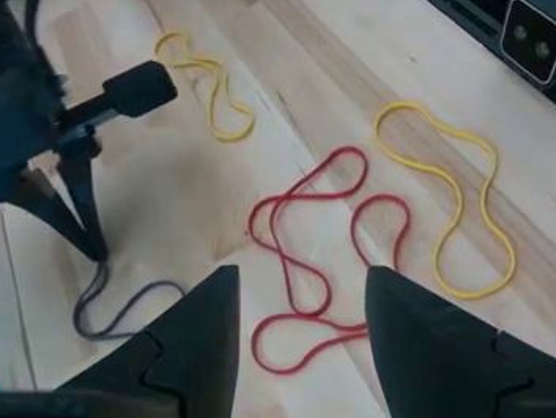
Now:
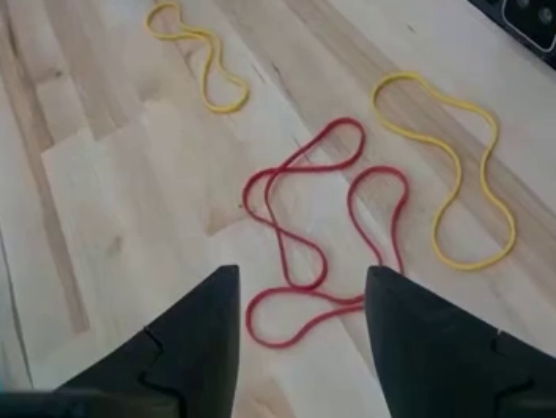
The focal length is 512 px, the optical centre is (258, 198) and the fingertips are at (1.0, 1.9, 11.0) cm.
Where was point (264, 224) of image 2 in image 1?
[269, 250]
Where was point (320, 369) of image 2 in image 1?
[324, 395]
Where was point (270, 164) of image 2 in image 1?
[275, 192]
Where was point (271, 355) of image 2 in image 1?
[276, 382]
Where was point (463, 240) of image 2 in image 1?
[464, 269]
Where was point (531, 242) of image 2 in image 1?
[530, 270]
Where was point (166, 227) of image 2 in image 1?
[173, 254]
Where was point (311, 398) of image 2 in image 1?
out of view
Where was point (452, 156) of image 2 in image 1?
[453, 185]
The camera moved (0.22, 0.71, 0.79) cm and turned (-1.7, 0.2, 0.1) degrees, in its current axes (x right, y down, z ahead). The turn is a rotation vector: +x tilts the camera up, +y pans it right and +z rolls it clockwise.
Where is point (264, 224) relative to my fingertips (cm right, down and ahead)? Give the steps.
In image 1: (269, 250)
Lens distortion: small, but there's too little parallax to triangulate reliably
Depth ~ 30.6 cm
Right of the camera = (x - centre x) * depth / focal length = (264 - 258) * 30.6 / 512 = 0.4 cm
Down from the camera = (y - centre y) * depth / focal length = (224 - 198) * 30.6 / 512 = 1.6 cm
Offset = (right, down, depth) - fingertips = (0.4, 1.6, 30.6) - (1.0, 1.9, 11.0) = (-0.6, -0.3, 19.6) cm
Between the fingers? no
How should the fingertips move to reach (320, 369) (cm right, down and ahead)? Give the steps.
In image 1: (324, 395)
Lens distortion: small, but there's too little parallax to triangulate reliably
Depth ~ 25.7 cm
Right of the camera = (x - centre x) * depth / focal length = (320 - 258) * 25.7 / 512 = 3.1 cm
Down from the camera = (y - centre y) * depth / focal length = (369 - 198) * 25.7 / 512 = 8.6 cm
Offset = (right, down, depth) - fingertips = (3.1, 8.6, 25.7) - (1.0, 1.9, 11.0) = (2.1, 6.7, 14.7) cm
Between the fingers? no
